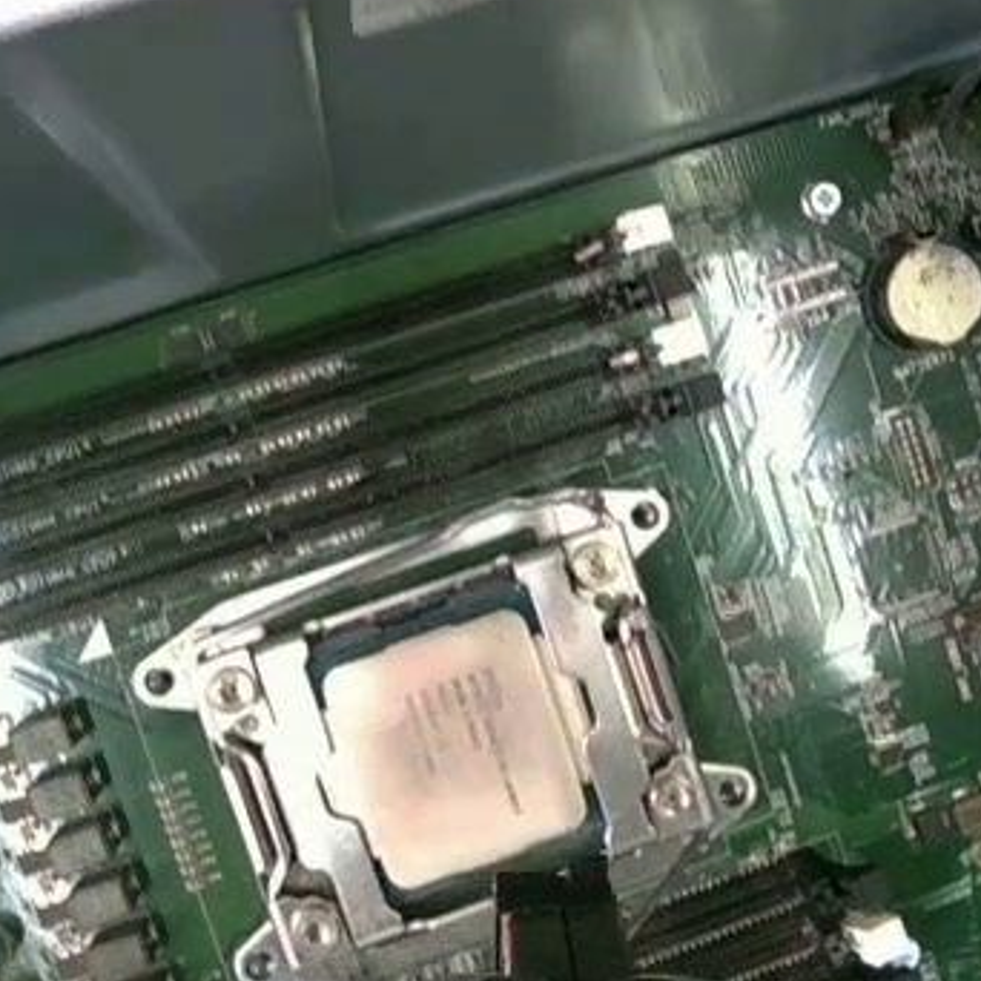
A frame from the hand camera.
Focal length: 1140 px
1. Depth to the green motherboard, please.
About 8.7 inches
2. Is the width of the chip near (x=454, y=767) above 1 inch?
Yep
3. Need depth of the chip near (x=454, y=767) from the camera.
About 8.1 inches
